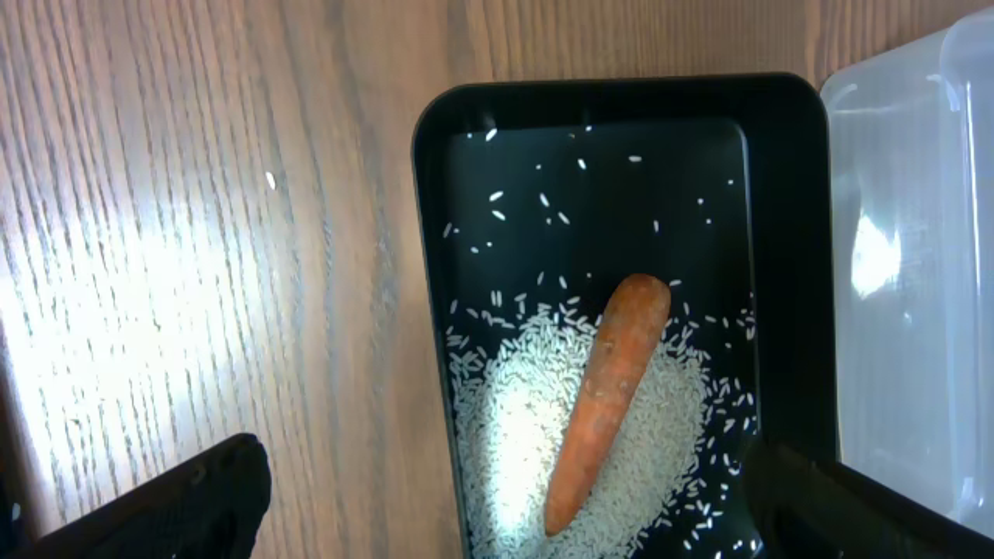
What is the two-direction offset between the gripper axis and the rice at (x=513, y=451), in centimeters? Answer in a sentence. To line the gripper up with the rice at (x=513, y=451) in its own frame, it should move 0.7 centimeters right and 10.8 centimeters down.
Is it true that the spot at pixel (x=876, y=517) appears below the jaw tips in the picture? Yes.
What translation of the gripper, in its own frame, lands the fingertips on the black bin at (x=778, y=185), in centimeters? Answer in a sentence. Reaching the black bin at (x=778, y=185) means the fingers travel 13.8 centimeters right, 0.5 centimeters up and 17.3 centimeters forward.
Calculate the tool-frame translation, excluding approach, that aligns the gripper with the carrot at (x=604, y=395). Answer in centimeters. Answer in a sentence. To line the gripper up with the carrot at (x=604, y=395) in its own frame, it should move 4.8 centimeters right and 7.4 centimeters down.
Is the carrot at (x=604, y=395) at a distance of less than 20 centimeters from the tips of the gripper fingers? yes
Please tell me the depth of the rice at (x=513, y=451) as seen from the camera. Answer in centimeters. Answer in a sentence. Looking through the camera, the rice at (x=513, y=451) is about 24.2 centimeters away.
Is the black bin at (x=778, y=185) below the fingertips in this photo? No.
